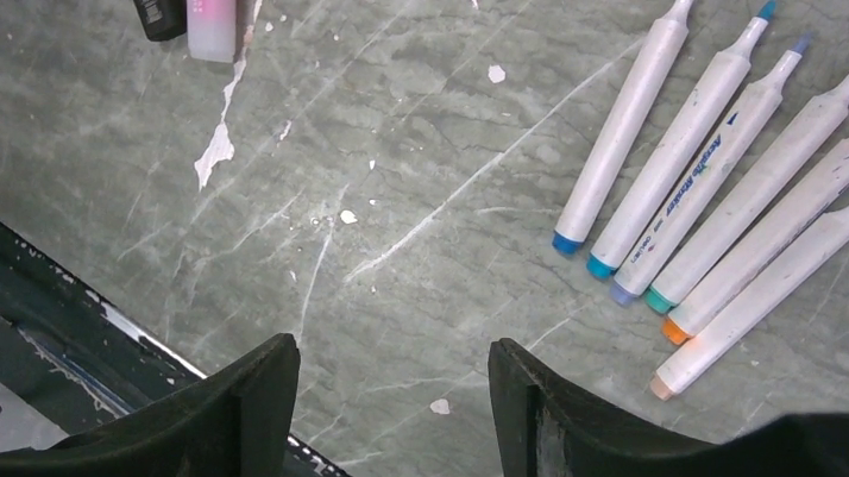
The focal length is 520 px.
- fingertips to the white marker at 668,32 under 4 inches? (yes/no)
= No.
